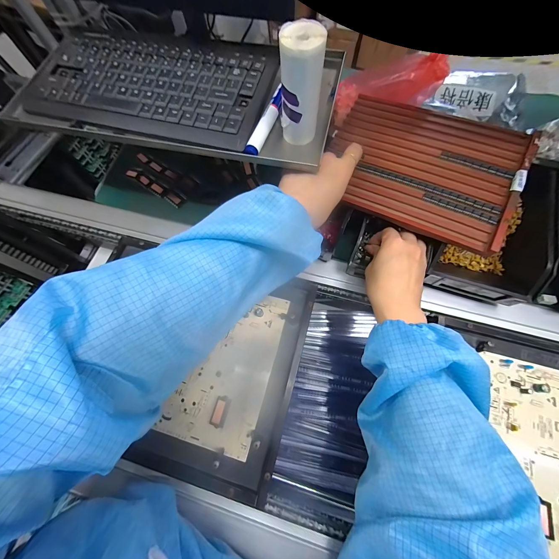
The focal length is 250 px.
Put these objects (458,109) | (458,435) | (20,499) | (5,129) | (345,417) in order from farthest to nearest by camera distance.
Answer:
1. (5,129)
2. (458,109)
3. (345,417)
4. (458,435)
5. (20,499)

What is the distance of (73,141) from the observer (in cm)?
64.8

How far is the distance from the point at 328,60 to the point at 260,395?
0.44m

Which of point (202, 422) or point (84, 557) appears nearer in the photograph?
point (84, 557)

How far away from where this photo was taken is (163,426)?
12.78 inches

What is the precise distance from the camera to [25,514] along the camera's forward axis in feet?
0.47

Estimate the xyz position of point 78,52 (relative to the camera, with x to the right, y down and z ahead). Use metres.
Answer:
(-0.267, -0.300, 0.329)

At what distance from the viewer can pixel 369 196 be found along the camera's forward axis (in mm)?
339

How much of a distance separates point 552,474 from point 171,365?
441 millimetres

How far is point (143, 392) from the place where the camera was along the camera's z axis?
0.757 feet

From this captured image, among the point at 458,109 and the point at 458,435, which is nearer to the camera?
the point at 458,435

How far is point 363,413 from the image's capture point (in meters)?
0.29

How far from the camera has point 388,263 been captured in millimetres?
292

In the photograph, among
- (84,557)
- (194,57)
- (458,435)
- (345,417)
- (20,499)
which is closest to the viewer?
(20,499)

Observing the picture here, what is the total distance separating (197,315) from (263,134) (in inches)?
8.15

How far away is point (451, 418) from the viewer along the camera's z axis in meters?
0.23

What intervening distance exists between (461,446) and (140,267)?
30.4cm

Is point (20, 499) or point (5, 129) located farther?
point (5, 129)

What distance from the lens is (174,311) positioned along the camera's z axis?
0.21 m

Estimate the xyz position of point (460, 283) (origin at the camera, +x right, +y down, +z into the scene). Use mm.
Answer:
(236, 6, 331)

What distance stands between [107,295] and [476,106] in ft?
2.10

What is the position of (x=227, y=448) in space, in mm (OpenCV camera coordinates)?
(-64, 207, 313)

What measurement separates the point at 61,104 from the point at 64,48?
95 mm
